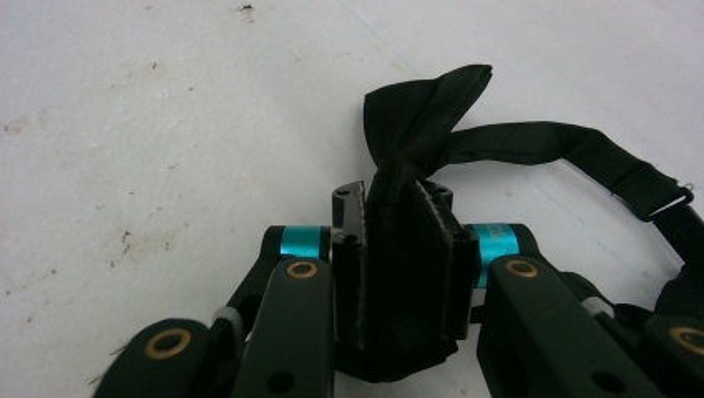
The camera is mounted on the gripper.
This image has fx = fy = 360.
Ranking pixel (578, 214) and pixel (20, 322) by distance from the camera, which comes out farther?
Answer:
pixel (578, 214)
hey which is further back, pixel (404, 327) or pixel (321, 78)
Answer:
pixel (321, 78)
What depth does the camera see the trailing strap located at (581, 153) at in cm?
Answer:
12.2
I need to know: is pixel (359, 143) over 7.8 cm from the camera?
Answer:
Yes
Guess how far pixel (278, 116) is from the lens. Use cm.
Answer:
14.0
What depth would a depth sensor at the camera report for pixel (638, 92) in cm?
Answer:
15.8
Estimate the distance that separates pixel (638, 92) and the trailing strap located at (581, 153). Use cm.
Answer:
6.7
